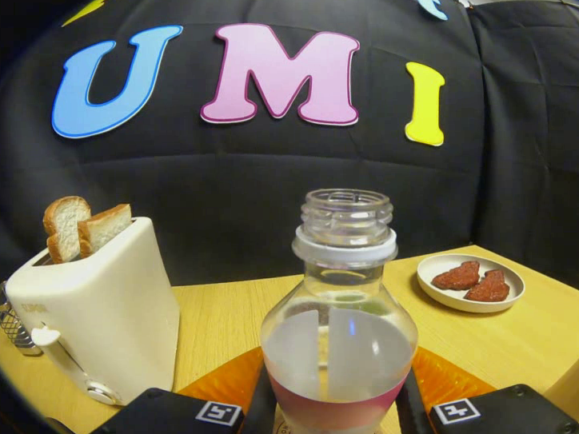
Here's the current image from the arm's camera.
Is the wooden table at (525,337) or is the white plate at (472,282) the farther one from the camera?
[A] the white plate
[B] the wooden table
A
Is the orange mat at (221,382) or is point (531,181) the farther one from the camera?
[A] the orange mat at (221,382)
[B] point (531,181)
B
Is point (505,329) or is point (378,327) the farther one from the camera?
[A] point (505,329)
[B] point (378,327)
A
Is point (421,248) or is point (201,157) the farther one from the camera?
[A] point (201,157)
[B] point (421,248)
B
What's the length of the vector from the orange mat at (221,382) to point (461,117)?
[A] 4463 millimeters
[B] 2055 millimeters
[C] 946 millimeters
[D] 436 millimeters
C
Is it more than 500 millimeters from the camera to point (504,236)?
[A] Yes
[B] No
A
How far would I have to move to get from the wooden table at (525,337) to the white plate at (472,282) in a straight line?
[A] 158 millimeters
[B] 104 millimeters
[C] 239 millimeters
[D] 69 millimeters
A
